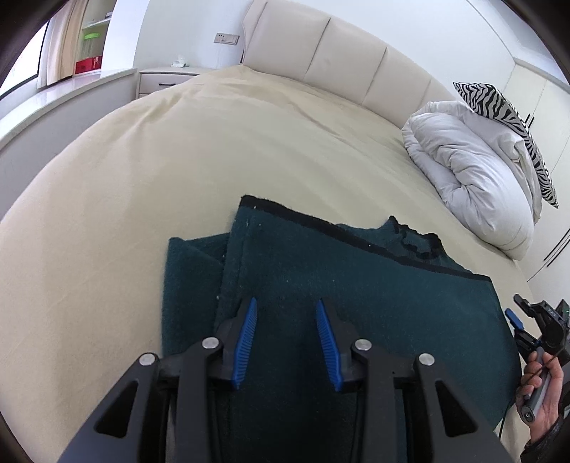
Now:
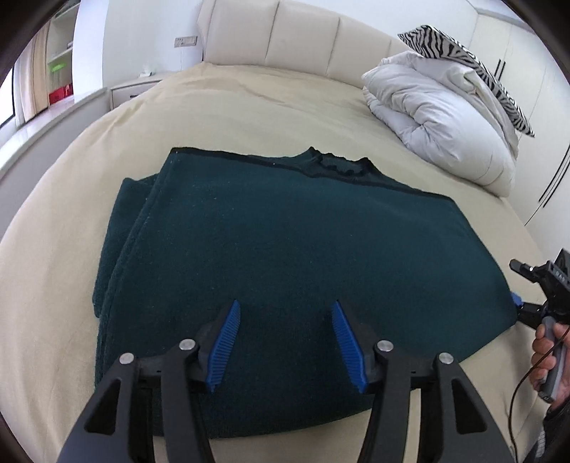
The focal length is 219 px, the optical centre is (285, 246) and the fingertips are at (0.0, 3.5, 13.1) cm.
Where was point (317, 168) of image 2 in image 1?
[400, 249]
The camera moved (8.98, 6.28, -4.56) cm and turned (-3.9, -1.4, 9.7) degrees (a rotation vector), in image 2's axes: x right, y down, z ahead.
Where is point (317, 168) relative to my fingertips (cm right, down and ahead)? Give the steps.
Match in image 1: (400, 249)
Lens distortion: too large to triangulate
Depth by eye ≈ 25.4 cm
Right of the camera ≈ 4.0 cm
Down from the camera ≈ -9.4 cm
From the fingertips = (right, down, depth) − fingertips = (4.0, -9.4, 25.4) − (0.0, 3.5, 13.1) = (4.0, -12.9, 12.3) cm
Between the fingers? no
